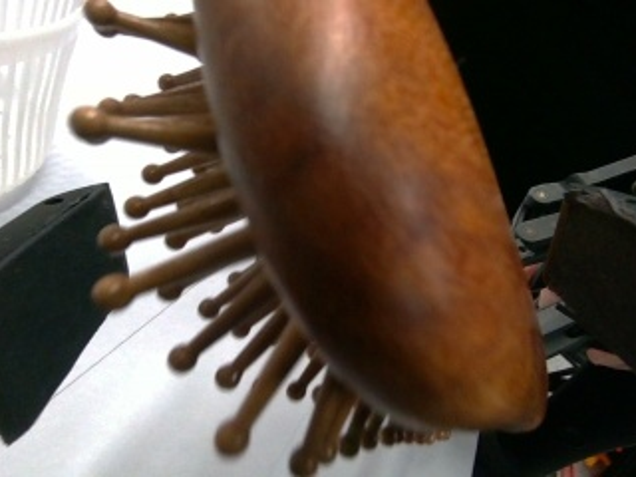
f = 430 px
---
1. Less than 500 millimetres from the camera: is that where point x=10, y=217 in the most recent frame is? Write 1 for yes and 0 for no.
1
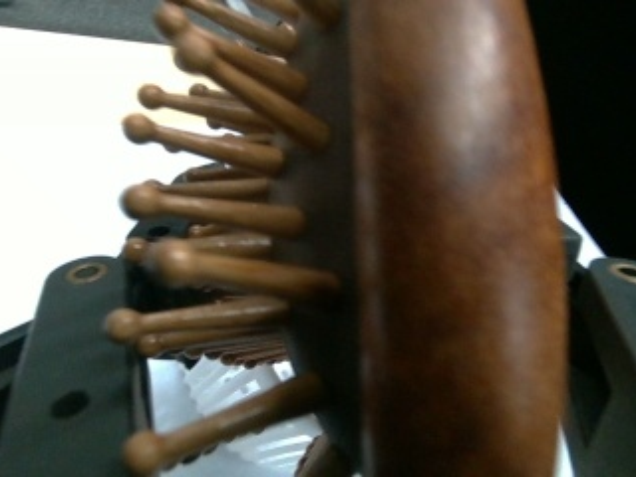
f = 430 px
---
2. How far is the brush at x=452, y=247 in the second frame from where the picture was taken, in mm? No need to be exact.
47
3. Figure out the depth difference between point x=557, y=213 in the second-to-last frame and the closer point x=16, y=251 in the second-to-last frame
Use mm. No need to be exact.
113
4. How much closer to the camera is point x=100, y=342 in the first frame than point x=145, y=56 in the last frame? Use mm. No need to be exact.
120
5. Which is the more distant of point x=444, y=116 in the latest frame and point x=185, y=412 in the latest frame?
point x=185, y=412 in the latest frame
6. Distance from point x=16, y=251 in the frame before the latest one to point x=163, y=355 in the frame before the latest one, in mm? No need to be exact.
157
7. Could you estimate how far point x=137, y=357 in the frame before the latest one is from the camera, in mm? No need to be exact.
198
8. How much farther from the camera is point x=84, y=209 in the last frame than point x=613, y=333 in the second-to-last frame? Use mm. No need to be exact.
135
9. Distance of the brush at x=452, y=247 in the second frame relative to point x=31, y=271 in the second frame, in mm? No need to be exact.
197
